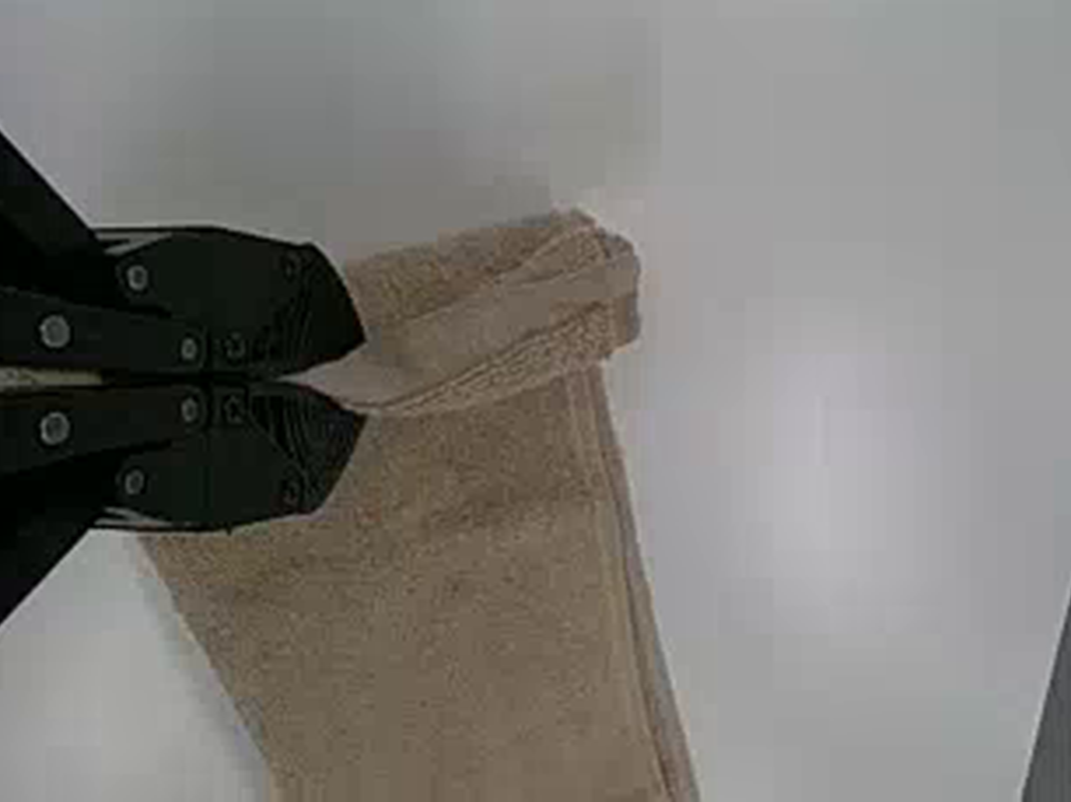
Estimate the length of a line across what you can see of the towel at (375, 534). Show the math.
True size ≈ 17.7 cm
Opposite edges: (156, 560), (629, 506)
Apparent size = sqrt((629 - 156)^2 + (560 - 506)^2) = 476 px
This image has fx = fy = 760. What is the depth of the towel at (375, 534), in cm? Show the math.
Distance = focal length * true size / apparent size = 760 * 17.7 / 476 = 28.3 cm
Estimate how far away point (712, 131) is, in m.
0.287
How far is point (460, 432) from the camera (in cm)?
28.3
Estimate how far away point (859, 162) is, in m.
0.316
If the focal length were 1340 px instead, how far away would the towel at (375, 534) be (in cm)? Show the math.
Distance = focal length * true size / apparent size = 1340 * 17.7 / 476 = 49.8 cm
